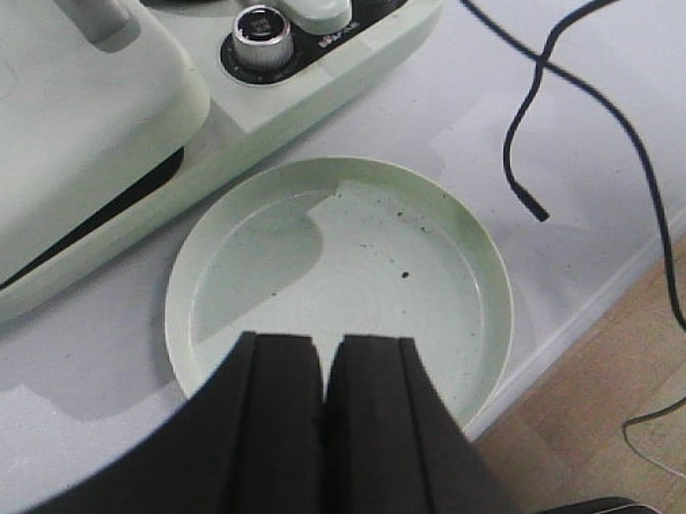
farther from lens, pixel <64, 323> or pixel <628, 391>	Pixel <628, 391>.
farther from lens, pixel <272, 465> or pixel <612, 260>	Pixel <612, 260>.
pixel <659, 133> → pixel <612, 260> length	4.1 inches.
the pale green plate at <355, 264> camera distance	15.1 inches.
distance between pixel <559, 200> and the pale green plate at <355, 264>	5.3 inches.
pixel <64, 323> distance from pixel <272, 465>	12.7 inches.
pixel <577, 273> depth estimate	15.2 inches.
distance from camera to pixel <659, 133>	17.1 inches.
